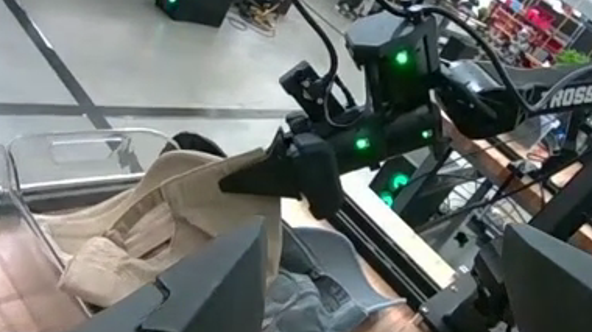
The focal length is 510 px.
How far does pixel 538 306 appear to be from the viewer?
85 mm

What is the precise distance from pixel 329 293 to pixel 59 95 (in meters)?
2.07

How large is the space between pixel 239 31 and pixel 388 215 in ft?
11.57

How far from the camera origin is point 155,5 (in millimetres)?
3724

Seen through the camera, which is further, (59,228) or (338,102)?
(59,228)

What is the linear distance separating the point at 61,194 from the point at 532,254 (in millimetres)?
562

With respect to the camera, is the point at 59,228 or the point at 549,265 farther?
the point at 59,228

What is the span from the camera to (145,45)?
123.85 inches

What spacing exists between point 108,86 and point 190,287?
2.69 m

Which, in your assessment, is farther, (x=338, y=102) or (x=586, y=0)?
(x=586, y=0)

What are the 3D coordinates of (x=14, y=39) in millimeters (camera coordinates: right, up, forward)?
(-1307, 594, 2518)

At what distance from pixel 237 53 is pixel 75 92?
155.0 cm

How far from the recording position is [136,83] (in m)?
2.74

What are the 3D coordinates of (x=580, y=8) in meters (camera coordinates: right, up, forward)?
(2.682, 1.489, 4.436)

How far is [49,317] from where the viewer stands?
0.47 metres

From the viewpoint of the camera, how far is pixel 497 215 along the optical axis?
264.5 centimetres

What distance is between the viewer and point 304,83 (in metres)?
0.45

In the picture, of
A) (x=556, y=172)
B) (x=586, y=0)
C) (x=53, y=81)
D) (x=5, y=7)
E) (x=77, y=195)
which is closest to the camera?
(x=77, y=195)

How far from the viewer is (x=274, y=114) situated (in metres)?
3.27

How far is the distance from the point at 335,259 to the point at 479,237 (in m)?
2.23

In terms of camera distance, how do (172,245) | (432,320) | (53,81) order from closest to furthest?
(172,245) → (432,320) → (53,81)

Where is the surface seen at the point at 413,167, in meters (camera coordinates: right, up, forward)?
(0.519, -0.007, 2.170)

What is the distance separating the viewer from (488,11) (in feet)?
15.64
